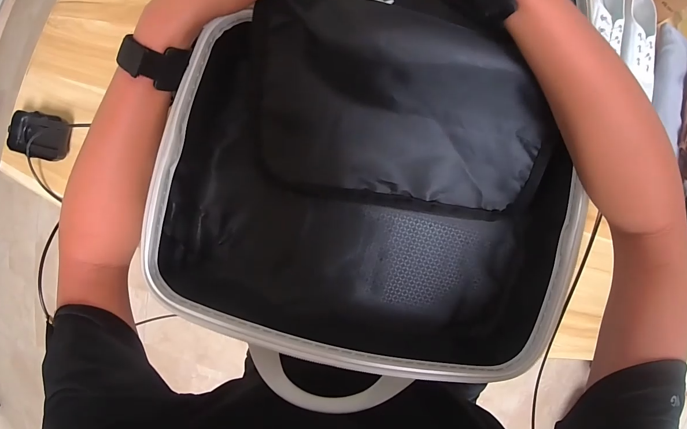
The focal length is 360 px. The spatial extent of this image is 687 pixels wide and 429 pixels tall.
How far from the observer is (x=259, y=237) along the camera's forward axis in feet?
1.052

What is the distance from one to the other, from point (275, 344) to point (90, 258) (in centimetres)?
17.3

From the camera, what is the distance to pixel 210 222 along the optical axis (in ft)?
1.032

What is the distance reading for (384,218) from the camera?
1.037ft

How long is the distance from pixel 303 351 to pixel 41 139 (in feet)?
1.167

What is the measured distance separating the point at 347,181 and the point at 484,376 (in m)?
0.208

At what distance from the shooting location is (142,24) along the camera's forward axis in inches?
8.20

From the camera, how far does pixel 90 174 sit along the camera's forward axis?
234 mm

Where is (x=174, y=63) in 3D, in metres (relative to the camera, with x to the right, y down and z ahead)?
(-0.125, -0.109, 0.225)

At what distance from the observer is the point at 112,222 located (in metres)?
0.250

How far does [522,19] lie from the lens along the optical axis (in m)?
0.180

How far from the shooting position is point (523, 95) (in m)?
0.254

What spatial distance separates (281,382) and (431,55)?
29.1 centimetres

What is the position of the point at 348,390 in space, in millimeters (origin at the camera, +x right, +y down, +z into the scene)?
(7, 156, 286)

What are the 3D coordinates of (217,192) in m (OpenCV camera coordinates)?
(-0.115, -0.018, 0.311)

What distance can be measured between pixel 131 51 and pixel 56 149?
0.184 metres

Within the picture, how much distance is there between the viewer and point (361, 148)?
0.304 metres
